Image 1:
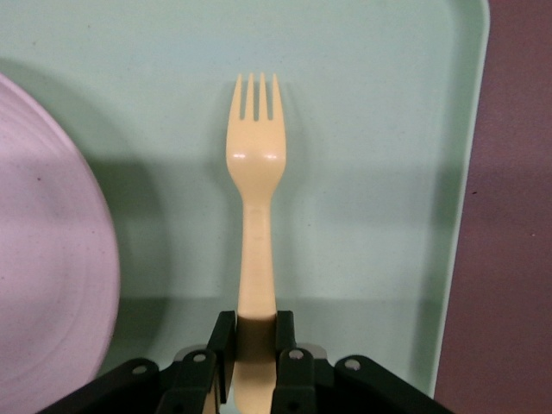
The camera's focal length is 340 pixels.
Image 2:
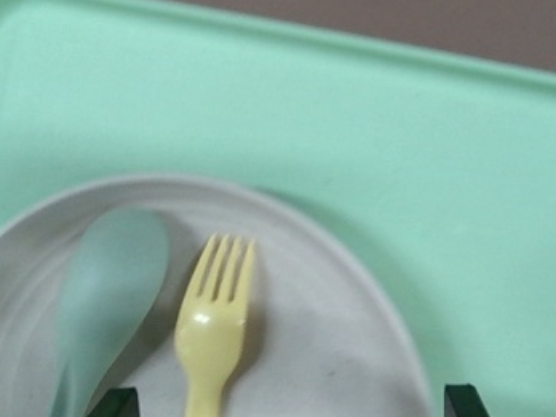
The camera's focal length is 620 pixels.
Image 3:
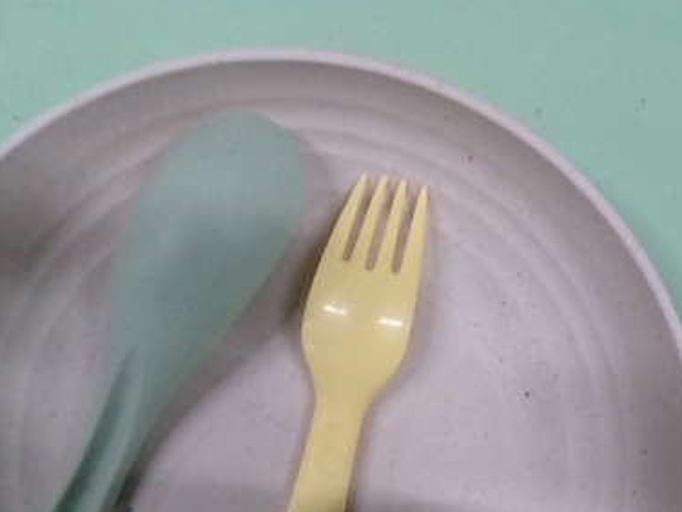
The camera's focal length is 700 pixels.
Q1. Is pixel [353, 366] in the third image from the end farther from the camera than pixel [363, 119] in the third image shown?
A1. No.

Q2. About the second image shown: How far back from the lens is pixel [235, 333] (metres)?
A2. 0.233 meters.

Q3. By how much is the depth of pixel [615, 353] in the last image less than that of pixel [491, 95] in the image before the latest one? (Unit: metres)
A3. 0.062 meters.

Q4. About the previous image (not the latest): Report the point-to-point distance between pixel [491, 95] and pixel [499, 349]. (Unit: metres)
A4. 0.096 meters.

